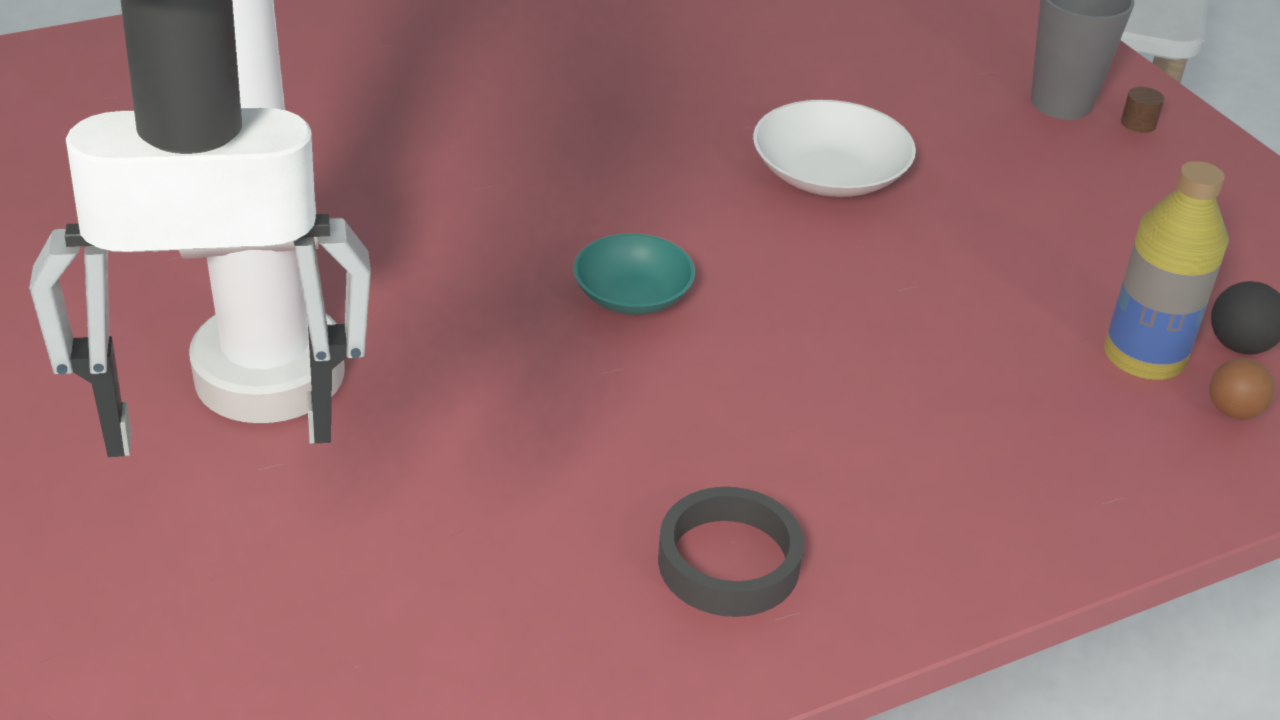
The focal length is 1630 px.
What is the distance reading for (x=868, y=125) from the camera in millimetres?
1460

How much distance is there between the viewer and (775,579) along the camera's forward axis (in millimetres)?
1031

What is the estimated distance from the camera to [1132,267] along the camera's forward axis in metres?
1.203

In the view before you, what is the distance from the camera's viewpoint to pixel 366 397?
118.2 centimetres

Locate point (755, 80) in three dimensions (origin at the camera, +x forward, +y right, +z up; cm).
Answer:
(155.2, 11.0, 26.7)

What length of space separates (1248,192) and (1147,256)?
0.318 metres

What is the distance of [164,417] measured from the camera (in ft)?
3.793

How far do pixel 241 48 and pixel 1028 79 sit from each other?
0.848m

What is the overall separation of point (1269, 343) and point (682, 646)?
0.537 metres

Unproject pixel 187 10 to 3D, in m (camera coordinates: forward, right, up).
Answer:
(0.602, -0.168, 0.129)

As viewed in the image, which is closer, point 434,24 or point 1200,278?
point 1200,278

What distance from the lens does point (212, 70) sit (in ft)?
2.039

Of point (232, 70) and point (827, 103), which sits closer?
point (232, 70)

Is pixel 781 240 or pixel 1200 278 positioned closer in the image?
pixel 1200 278

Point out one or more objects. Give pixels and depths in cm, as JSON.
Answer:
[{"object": "bowl", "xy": [834, 147], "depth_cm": 146.0}, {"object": "ball", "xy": [1247, 317], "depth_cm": 122.8}]

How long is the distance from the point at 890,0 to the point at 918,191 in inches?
13.89

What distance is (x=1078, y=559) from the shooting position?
1089 mm

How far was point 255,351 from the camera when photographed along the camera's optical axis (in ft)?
3.732
